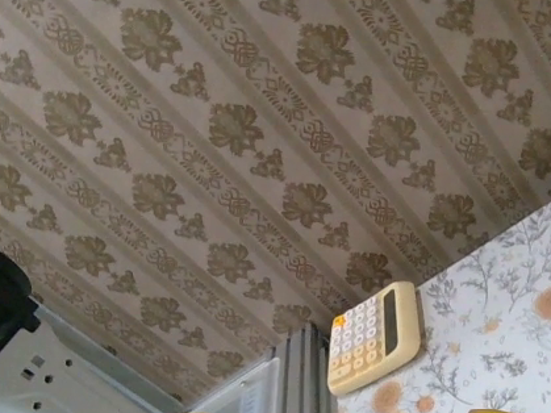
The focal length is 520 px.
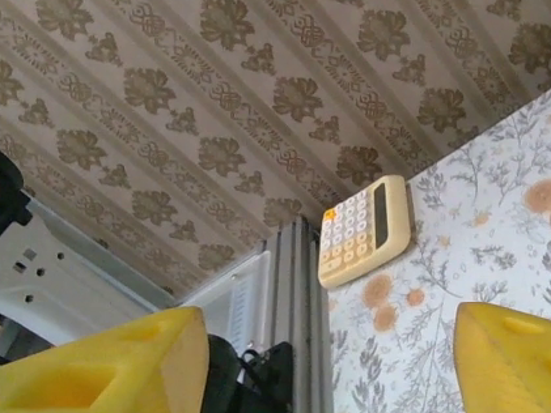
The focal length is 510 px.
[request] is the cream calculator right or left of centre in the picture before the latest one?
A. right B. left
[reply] A
